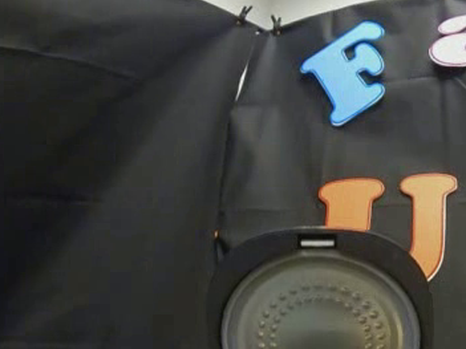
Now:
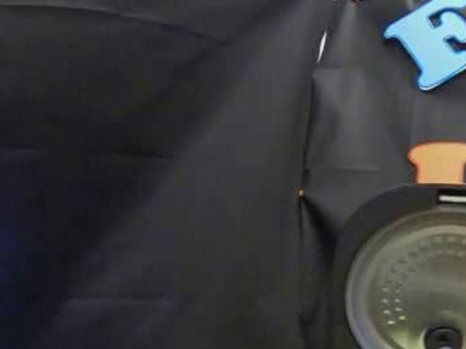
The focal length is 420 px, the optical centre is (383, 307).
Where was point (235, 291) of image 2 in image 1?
[153, 331]
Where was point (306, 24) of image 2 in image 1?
[226, 60]
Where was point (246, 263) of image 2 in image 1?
[163, 303]
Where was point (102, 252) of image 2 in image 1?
[26, 294]
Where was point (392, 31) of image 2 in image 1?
[308, 66]
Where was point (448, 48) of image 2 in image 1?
[360, 81]
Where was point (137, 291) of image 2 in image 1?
[59, 333]
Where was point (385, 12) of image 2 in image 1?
[304, 46]
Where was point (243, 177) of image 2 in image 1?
[159, 217]
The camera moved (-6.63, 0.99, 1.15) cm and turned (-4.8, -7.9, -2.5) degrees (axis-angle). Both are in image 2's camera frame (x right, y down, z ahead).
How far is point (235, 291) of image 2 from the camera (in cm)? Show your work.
Same point in image 1: (153, 331)
Lens distortion: too large to triangulate
Depth by eye ~ 89.3 cm
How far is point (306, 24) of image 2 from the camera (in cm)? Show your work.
Same point in image 1: (226, 60)
Lens distortion: too large to triangulate
Depth by eye ~ 90.9 cm
